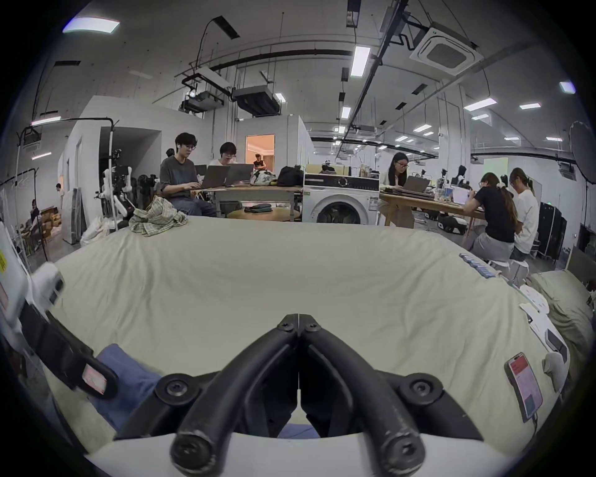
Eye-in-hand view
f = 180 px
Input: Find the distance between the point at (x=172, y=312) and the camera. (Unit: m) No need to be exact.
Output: The depth is 0.3 metres.
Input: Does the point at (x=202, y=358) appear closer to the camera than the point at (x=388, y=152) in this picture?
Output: Yes.
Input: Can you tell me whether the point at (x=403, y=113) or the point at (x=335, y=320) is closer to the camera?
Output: the point at (x=335, y=320)
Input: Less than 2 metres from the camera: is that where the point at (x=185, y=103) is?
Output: No.
